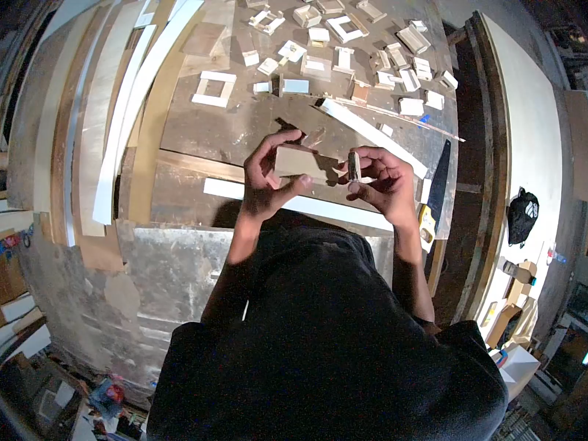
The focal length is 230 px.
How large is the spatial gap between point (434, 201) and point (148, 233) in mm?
1535

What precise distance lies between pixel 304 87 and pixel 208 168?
0.362m

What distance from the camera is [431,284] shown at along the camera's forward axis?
1383mm

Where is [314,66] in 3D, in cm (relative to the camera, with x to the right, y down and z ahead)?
(6.0, -44.7, 54.8)

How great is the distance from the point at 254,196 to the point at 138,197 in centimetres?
50.4

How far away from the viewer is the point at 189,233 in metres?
1.291

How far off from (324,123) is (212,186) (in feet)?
1.204

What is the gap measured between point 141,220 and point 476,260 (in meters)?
1.614

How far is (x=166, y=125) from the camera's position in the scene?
1.827ft

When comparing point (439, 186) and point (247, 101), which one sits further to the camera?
point (439, 186)

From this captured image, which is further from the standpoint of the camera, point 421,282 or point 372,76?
point 372,76

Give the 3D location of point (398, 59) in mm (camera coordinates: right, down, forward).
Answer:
(347, -530, 553)

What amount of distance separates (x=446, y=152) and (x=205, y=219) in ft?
2.727

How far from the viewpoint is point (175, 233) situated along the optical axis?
129.0cm

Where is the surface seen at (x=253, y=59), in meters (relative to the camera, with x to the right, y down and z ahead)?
(-0.116, -0.465, 0.531)

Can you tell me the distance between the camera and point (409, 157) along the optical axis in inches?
24.96

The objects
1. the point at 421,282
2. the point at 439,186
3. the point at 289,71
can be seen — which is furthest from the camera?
the point at 439,186

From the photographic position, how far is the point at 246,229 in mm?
346

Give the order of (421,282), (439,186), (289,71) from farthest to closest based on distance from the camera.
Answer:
(439,186) > (289,71) > (421,282)

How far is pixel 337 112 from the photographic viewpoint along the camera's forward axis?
1.938 feet

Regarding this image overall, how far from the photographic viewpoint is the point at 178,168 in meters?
0.591

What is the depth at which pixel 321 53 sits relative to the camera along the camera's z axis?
566 millimetres

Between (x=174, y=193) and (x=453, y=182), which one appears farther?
(x=453, y=182)
